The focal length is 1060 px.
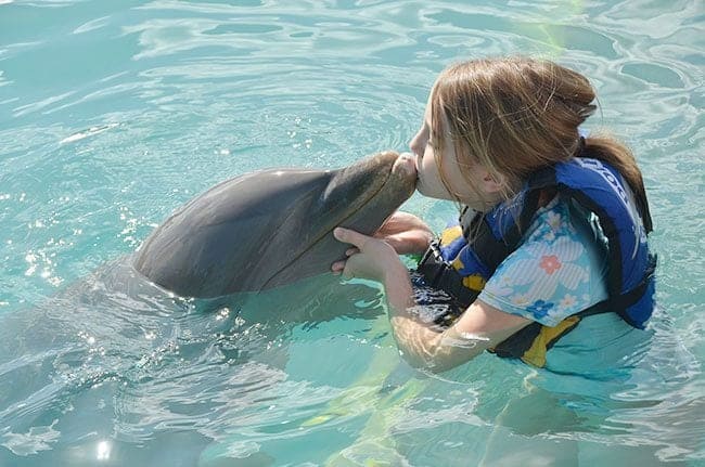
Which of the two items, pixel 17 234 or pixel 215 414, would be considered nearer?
pixel 215 414

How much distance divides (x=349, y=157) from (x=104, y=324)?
9.04 feet

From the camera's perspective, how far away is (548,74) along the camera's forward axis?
454 centimetres

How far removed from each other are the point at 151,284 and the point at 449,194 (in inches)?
67.0

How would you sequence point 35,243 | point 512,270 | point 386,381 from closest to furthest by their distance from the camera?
point 512,270 → point 386,381 → point 35,243

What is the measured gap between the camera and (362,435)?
5121 millimetres

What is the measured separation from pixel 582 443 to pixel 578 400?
0.27 meters

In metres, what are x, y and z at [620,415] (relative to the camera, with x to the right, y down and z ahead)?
(1.26, 0.86, 4.98)

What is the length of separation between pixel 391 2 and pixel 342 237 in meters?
6.44

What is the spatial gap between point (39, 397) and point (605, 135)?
10.1ft

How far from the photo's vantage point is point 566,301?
14.8 ft

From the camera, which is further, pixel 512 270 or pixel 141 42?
pixel 141 42

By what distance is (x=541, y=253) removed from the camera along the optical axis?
4469 mm

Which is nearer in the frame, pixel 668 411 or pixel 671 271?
pixel 668 411

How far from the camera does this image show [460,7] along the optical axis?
1078cm

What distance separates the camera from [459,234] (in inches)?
209

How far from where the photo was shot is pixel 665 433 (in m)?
4.85

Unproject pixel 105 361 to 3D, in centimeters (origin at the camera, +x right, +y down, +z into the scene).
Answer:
(-127, 66, 547)

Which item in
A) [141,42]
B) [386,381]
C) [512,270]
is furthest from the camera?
[141,42]

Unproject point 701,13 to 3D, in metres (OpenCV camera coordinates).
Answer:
(3.32, -2.09, 10.07)

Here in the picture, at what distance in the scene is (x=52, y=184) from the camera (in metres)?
7.84

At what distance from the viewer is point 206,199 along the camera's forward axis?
5305 millimetres

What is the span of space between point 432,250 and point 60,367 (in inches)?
79.2
